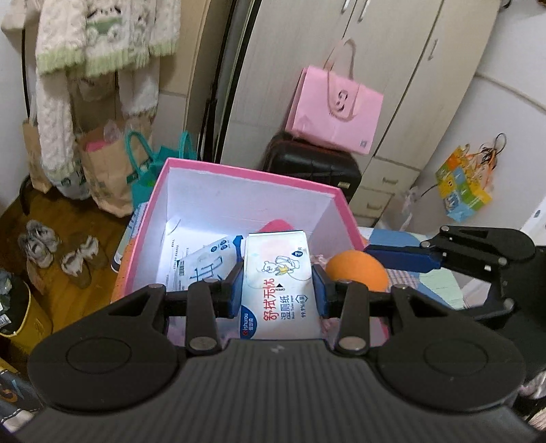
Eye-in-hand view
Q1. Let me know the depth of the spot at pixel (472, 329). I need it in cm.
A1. about 5.5 cm

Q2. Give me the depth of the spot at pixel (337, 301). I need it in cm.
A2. about 10.1 cm

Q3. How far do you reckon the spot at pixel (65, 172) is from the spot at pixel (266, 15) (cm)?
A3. about 81.7 cm

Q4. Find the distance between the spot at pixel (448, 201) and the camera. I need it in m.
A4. about 0.867 m

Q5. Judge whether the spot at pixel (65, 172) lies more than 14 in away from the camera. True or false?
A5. true

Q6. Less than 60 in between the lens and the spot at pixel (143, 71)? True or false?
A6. true

